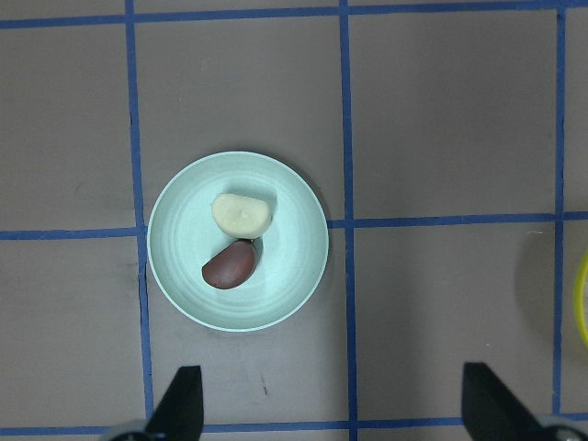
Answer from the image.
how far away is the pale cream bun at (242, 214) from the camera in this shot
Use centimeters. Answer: I'd say 44.9 centimetres.
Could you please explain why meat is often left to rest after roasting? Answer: Resting helps the meat keep more of its juices when it is cut.
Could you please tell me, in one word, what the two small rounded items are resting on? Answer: Plate
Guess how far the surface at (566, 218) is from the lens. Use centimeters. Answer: I'd say 49.1 centimetres.
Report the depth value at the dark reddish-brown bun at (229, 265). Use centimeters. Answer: Roughly 45.1 centimetres.
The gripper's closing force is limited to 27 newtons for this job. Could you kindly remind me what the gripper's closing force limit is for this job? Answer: The closing force limit is 27 newtons.
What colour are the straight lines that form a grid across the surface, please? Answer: Dark blue
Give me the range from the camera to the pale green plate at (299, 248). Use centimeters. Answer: I'd say 49.1 centimetres.
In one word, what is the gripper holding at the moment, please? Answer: Nothing
